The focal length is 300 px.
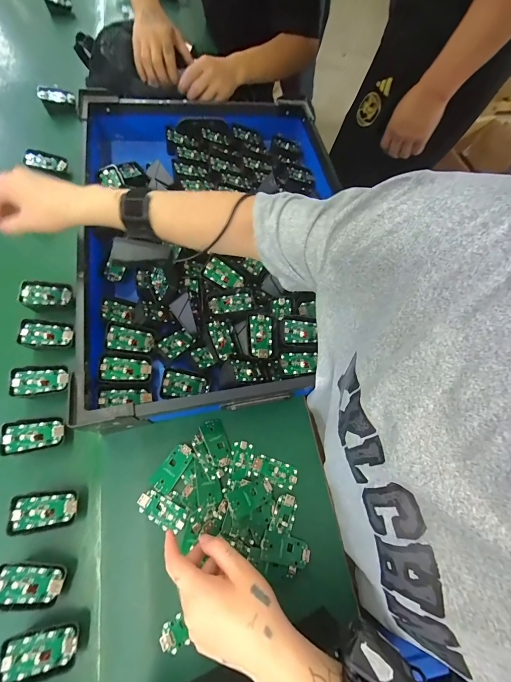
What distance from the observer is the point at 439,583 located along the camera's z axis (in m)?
0.221

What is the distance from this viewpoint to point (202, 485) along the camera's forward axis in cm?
39.6

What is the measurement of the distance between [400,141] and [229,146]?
369mm

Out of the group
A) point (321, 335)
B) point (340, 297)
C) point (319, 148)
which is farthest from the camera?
point (319, 148)

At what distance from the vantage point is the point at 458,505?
197 mm

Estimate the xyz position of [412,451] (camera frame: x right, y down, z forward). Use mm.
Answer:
(118, 83, 229)

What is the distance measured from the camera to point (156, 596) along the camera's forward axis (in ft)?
1.218

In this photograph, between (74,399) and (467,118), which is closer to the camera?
(74,399)

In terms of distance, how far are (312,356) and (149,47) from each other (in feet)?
2.344

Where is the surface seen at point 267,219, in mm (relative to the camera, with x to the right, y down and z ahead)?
(13, -133, 334)

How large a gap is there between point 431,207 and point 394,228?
0.088ft

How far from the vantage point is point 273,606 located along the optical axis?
10.99 inches

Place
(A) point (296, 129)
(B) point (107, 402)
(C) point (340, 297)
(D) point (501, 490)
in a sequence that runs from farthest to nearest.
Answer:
(A) point (296, 129) → (B) point (107, 402) → (C) point (340, 297) → (D) point (501, 490)

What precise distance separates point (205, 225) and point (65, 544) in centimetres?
43.5

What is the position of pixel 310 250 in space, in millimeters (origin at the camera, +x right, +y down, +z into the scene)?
(55, -90, 303)

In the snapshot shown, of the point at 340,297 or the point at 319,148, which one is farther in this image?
the point at 319,148

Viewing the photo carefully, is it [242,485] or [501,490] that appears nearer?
[501,490]

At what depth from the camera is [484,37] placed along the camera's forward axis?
17.96 inches

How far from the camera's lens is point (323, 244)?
0.286m

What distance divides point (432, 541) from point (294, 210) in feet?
1.028

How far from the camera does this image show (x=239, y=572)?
0.293 metres

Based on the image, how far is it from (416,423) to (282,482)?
0.247 metres

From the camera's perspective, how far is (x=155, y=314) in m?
0.456
